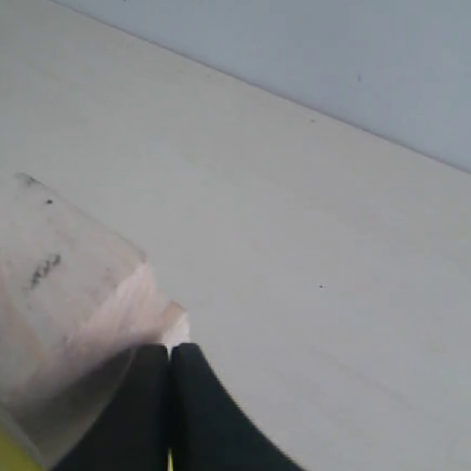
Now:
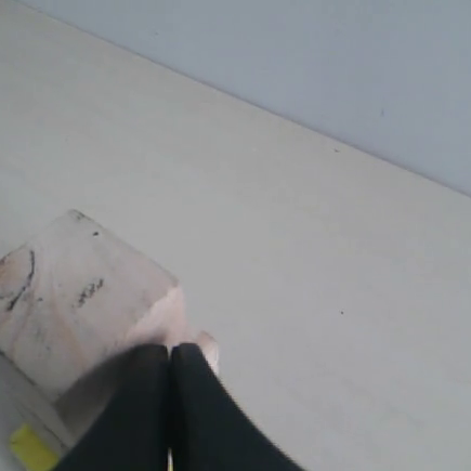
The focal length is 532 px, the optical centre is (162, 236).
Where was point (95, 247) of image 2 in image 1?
[49, 217]
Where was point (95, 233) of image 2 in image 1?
[49, 201]
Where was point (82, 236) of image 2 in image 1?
[33, 204]
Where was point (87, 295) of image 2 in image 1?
[41, 274]
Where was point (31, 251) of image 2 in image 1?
out of view
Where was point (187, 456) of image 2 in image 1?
on the gripper
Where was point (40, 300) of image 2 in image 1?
out of view
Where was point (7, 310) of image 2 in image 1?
out of view
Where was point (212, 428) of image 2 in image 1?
on the gripper
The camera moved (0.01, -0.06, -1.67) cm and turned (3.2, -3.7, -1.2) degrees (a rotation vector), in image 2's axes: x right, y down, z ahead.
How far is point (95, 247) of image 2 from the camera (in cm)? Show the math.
In image 1: (49, 217)
Lens distortion: small
Without the rotation = (49, 217) rotated by (-3.2, 3.7, 1.2) degrees = (85, 245)
Parallax in x = 85 − 95 = -10 px
Pixels from centre = 85 − 162 = -77 px
Depth = (focal length × move right − pixels from centre × move ahead) ÷ parallax = (532 × 0.01 − (-77) × (-1.67)) ÷ (-10) = (5.32 − 128.59) ÷ (-10) = -123.27 ÷ (-10) = 12.3 cm
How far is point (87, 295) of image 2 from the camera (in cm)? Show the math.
In image 1: (41, 274)
Lens distortion: small
Without the rotation = (41, 274) rotated by (-3.2, 3.7, 1.2) degrees = (75, 301)
Parallax in x = 75 − 87 = -12 px
Pixels from centre = 75 − 162 = -87 px
Depth = (focal length × move right − pixels from centre × move ahead) ÷ parallax = (532 × 0.01 − (-87) × (-1.67)) ÷ (-12) = (5.32 − 145.29) ÷ (-12) = -139.97 ÷ (-12) = 11.7 cm
